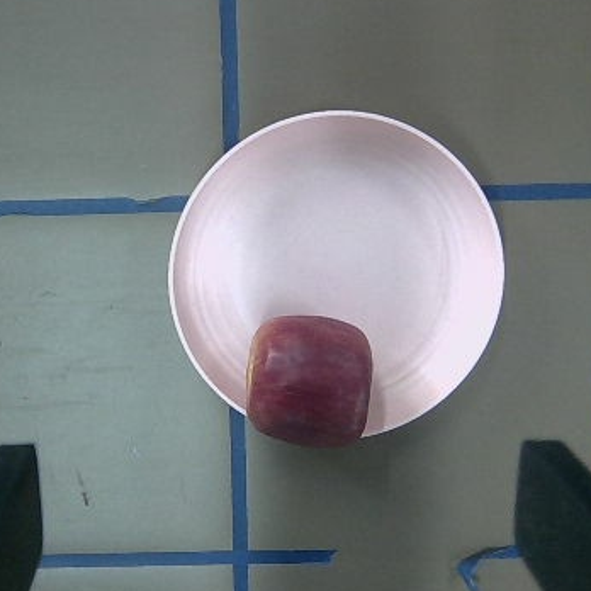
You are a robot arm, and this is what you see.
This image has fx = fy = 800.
1. In the photo, does the plate near (338, 214) need to be moved right or left to come in line with the stationary gripper?
A) left
B) right
A
2. the spot where the plate near (338, 214) is: what camera-relative move (left/right, up/down, forward/back) gets the apple near (309, 362) there?
A) right by 0.9 inches; up by 3.3 inches; forward by 2.0 inches
B) right by 0.9 inches; down by 3.3 inches; forward by 2.0 inches
C) left by 0.9 inches; up by 3.3 inches; forward by 2.0 inches
D) left by 0.9 inches; down by 3.3 inches; forward by 2.0 inches
A
